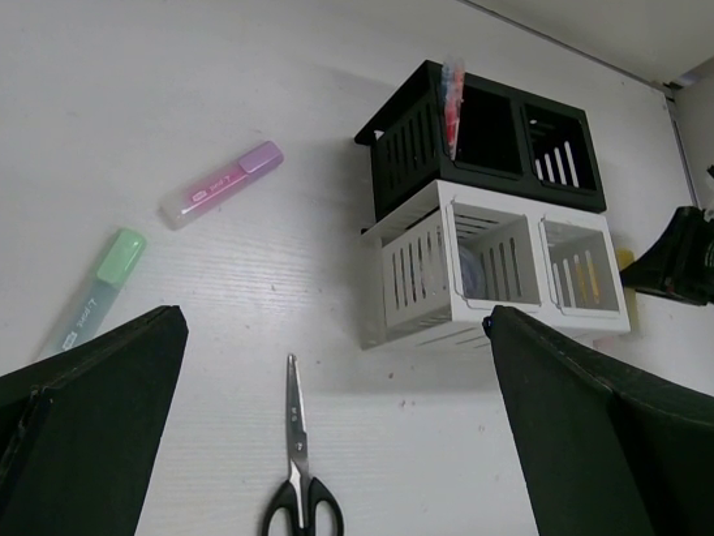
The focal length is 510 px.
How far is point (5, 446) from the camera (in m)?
0.075
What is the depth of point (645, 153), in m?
0.773
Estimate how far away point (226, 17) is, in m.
0.488
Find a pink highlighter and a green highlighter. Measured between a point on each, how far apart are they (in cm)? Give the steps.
Pink highlighter: pixel (224, 183), depth ~ 42.1 cm
Green highlighter: pixel (100, 290), depth ~ 35.4 cm
Gap across the image ~ 11.0 cm
Depth gap = 42.1 - 35.4 = 6.7 cm
Total distance = sqrt(gap across the image**2 + depth gap**2) = sqrt(11.0**2 + 6.7**2) = 12.9 cm
